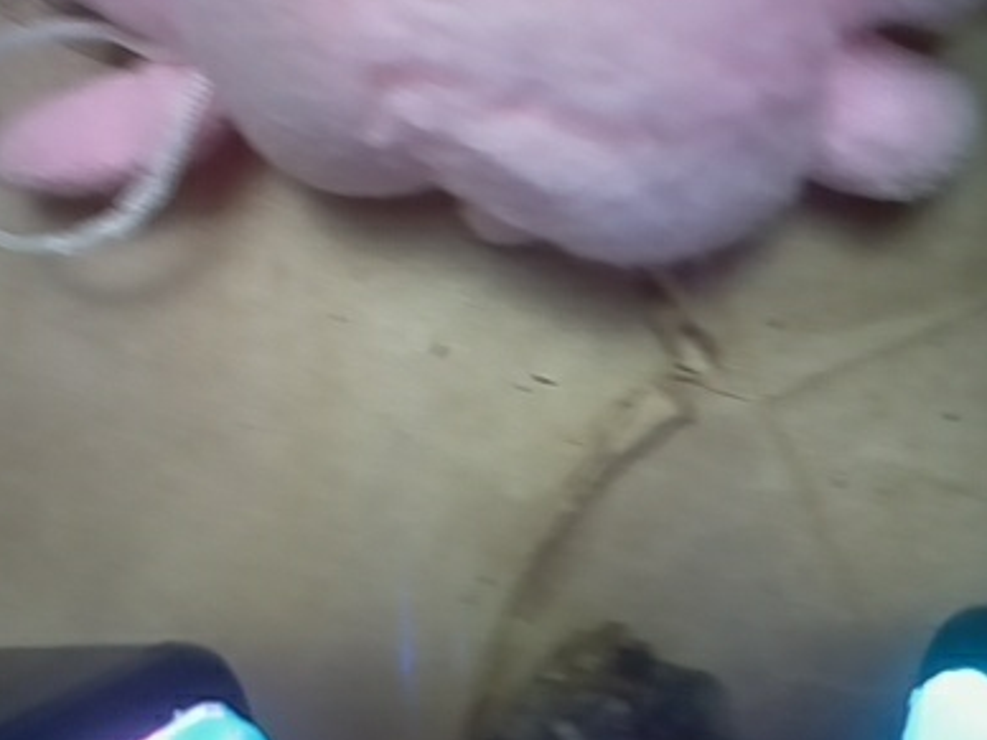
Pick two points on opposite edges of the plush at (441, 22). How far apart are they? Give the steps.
Physical size ≈ 8.5 cm
Edges: (115, 22), (950, 22)
Apparent size = 950 - 115 = 835 px
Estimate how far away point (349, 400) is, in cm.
10.5
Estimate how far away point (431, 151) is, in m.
0.076
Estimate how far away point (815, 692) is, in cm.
10.0
